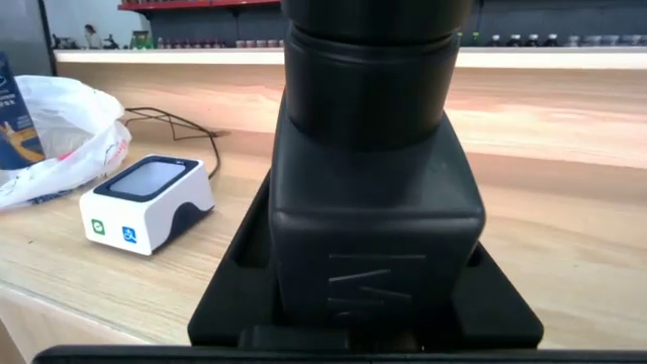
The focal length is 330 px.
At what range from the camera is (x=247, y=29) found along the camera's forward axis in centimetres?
211.6

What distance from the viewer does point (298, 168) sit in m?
0.062

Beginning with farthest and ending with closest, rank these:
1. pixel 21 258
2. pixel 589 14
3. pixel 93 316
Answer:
1. pixel 589 14
2. pixel 21 258
3. pixel 93 316

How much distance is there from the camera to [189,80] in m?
0.763

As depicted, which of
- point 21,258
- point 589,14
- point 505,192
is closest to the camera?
point 21,258

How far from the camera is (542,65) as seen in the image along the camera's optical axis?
0.431 metres

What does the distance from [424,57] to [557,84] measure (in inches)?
22.43

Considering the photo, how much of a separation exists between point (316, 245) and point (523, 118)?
23.19 inches

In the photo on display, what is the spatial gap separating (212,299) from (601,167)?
0.637m

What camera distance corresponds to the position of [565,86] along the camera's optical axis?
492 millimetres

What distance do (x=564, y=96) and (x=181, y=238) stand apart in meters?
0.580

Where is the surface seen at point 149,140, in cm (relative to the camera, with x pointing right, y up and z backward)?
(-38.1, 9.6, -72.2)

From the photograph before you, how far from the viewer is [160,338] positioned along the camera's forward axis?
266mm

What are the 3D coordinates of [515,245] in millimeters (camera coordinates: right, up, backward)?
(208, -67, -354)

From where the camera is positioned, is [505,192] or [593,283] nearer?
[593,283]

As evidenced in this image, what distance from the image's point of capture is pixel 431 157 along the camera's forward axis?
6.6cm

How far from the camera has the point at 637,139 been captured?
49.0 cm

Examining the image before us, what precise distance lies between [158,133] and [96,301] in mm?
531

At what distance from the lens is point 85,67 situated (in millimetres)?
852

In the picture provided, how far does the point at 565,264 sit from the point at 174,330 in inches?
14.69

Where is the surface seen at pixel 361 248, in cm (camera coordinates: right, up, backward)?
(0.7, -1.2, -5.9)

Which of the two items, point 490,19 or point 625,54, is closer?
point 625,54
